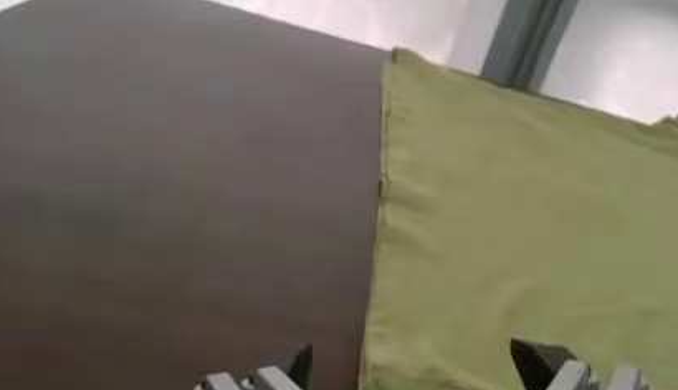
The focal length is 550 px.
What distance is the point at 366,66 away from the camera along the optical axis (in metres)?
0.583

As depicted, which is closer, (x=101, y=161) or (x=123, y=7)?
(x=101, y=161)

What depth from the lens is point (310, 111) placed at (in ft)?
1.562

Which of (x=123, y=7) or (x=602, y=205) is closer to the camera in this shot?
(x=602, y=205)

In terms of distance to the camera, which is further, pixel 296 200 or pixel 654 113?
pixel 654 113

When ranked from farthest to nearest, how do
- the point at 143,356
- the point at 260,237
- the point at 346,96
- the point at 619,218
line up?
the point at 346,96
the point at 619,218
the point at 260,237
the point at 143,356

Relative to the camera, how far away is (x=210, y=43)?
22.22 inches

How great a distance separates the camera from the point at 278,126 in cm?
44.5

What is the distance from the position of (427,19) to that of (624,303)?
589 mm

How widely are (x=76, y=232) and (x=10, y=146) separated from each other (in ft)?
0.326

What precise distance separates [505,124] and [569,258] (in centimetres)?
19.5

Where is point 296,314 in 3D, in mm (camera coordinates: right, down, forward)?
(-21, 62, 282)

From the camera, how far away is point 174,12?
0.617 metres

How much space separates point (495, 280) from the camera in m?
0.329

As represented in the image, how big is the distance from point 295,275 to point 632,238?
0.264 m

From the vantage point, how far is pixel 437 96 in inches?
21.64

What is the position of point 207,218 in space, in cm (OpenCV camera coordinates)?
(-7.8, 1.5, 33.6)

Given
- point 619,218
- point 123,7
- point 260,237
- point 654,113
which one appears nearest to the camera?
point 260,237

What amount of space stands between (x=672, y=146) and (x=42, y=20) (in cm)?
63.8

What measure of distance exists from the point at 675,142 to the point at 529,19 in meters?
0.323

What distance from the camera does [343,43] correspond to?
0.629 metres

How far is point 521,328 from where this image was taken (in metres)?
0.297

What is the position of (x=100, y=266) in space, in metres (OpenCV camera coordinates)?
(-0.122, 0.037, 0.291)
